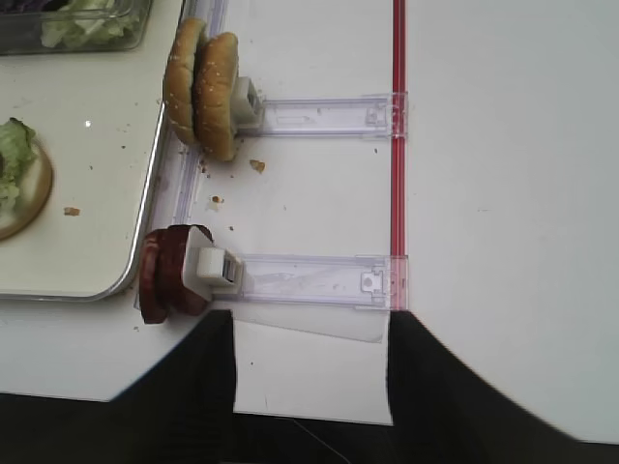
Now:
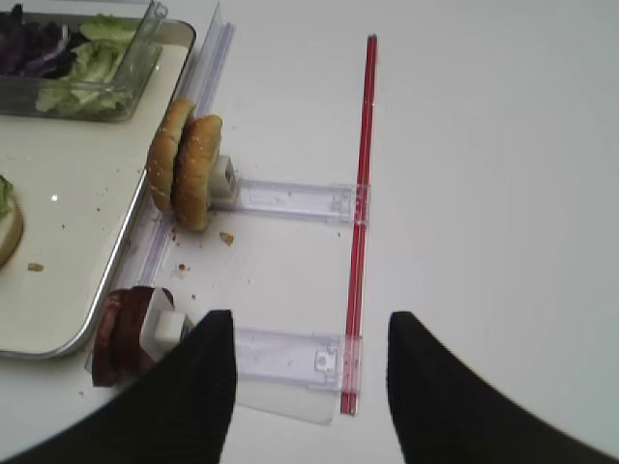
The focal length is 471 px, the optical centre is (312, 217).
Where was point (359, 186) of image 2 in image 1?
[395, 94]
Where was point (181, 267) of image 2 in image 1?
[215, 199]
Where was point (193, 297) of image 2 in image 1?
[231, 229]
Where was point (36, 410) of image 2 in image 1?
[96, 348]
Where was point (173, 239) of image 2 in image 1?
[203, 171]
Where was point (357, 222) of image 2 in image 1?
[395, 135]
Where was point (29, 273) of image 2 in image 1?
[66, 217]
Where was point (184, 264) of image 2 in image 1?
[217, 196]
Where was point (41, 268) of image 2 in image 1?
[77, 211]
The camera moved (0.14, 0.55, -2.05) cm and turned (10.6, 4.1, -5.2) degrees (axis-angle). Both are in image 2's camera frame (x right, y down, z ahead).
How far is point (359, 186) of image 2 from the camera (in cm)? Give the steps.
Match in image 1: (395, 94)
Lens distortion: small
With the camera's turn undone = (395, 94) rotated by (-10.6, -4.1, 5.2) degrees = (365, 191)
Shift in x = 365 - 359 = 6 px, too small to triangulate
Estimated depth ≈ 42.0 cm
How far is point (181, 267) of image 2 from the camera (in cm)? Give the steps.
Match in image 1: (215, 199)
Lens distortion: small
With the camera's turn undone = (215, 199) rotated by (-10.6, -4.1, 5.2) degrees = (176, 276)
Shift in y = 276 - 267 = 9 px, too small to triangulate
Estimated depth ≈ 37.8 cm
